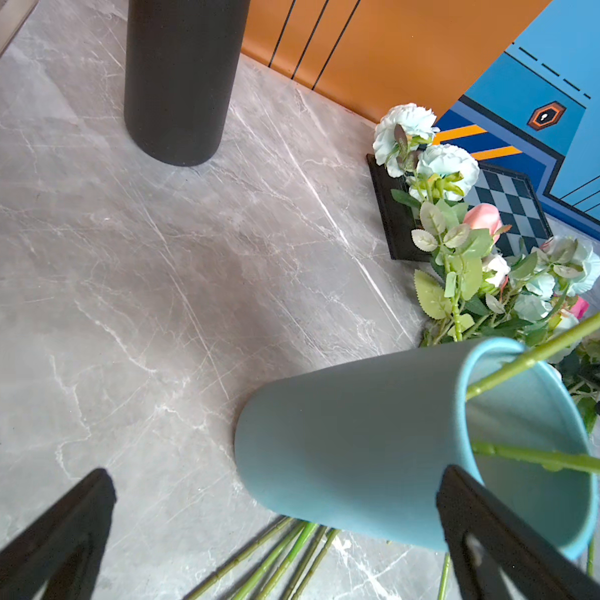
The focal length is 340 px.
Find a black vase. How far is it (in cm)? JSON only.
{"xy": [184, 36], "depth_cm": 24.6}
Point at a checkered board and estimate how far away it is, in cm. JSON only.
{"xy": [504, 188], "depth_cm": 53.5}
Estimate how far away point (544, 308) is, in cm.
40.6
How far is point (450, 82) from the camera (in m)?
0.49
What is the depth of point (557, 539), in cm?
12.2
